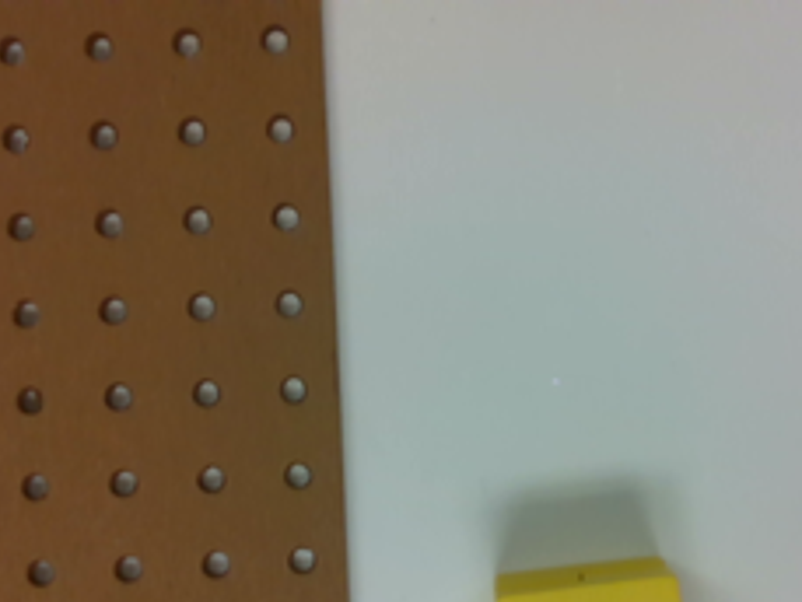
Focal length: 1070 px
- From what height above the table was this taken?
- about 31.7 cm
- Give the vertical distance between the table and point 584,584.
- about 2.3 cm
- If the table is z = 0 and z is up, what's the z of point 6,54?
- about 0.0 cm
